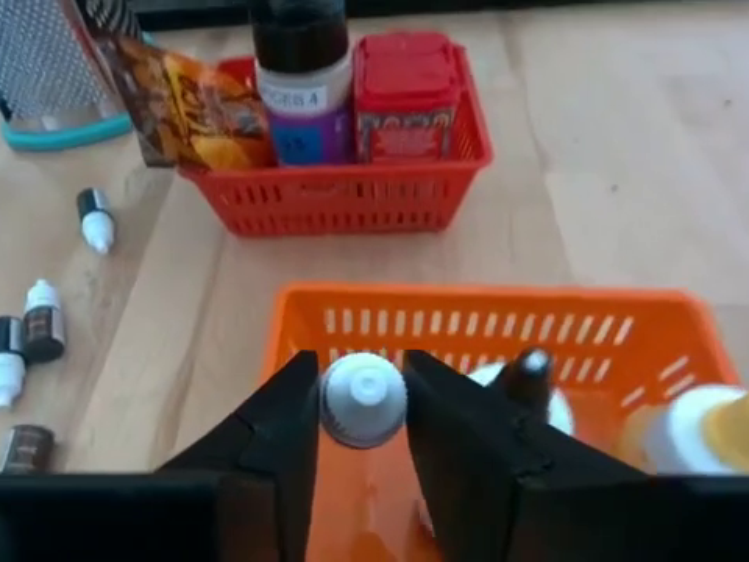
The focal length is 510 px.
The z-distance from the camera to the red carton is 0.227 m.
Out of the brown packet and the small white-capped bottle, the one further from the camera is the brown packet.
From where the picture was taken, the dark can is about 0.227 m away.
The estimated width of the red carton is 0.048 m.
